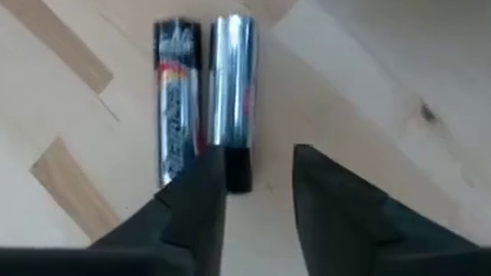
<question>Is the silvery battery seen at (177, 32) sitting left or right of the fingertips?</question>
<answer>left</answer>
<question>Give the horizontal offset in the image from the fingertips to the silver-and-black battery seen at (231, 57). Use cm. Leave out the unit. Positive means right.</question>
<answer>-0.5</answer>
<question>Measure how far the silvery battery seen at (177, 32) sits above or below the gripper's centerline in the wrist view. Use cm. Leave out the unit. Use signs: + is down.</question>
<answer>-2.9</answer>
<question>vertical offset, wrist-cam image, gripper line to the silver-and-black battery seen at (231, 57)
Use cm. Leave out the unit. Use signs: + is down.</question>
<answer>-2.3</answer>
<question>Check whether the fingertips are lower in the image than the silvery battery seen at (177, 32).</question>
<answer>yes</answer>
